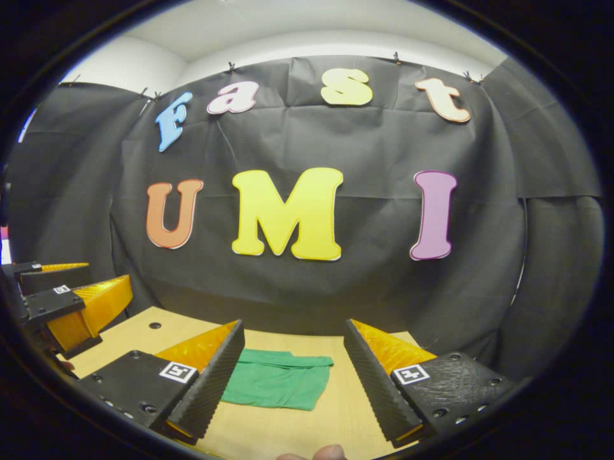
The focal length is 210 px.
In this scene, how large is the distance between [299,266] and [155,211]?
63.0cm

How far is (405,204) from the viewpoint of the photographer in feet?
1.846

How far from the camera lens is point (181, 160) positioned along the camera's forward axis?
2.174 ft

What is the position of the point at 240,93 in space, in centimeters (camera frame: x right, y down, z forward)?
(-27.8, -67.9, 66.4)

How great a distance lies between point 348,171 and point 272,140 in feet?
0.914

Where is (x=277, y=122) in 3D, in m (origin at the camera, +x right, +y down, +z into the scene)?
(-0.098, -0.435, 0.634)

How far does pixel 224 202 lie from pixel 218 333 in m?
0.589

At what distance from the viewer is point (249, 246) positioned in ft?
2.028

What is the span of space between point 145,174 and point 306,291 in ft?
2.903

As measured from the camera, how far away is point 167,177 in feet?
2.176

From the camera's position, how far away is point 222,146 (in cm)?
64.7

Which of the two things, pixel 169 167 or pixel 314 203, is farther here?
pixel 169 167

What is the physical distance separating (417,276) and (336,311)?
0.294 m

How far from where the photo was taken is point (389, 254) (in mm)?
570

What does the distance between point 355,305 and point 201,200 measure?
0.661m

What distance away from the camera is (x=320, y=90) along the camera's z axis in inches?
24.72

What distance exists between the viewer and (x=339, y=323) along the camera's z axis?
24.92 inches

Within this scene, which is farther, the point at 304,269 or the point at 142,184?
the point at 142,184

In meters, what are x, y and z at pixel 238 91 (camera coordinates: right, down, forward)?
(-0.290, -0.699, 0.666)

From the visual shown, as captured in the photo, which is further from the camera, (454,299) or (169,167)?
(169,167)

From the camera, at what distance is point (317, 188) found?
0.597m
